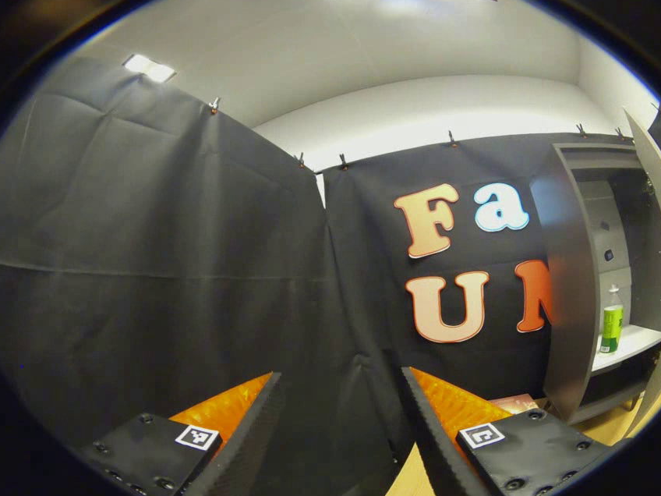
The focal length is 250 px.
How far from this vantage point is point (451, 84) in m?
1.376

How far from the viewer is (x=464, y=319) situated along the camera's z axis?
0.869 meters

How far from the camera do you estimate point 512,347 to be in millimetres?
720

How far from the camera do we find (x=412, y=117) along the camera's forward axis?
4.812ft

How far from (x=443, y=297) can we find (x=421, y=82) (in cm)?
185.8

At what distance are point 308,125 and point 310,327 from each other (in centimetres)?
184.6

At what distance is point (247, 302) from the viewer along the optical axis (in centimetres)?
63.6

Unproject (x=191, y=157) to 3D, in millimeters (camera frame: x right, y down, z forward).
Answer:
(-352, -264, 522)

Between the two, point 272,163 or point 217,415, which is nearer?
point 217,415

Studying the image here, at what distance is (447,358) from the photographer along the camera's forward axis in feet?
2.898

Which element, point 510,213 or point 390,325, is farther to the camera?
point 390,325

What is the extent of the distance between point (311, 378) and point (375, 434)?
58.1cm

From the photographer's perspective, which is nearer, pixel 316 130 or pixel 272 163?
pixel 272 163

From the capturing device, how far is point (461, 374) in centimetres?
82.9

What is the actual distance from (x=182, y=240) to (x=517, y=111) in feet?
6.805

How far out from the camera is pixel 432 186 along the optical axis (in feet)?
3.384

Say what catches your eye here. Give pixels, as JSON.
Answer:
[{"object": "grey cabinet", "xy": [573, 289]}]

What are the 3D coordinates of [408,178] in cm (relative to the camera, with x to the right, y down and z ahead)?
(36.2, -37.5, 109.9)
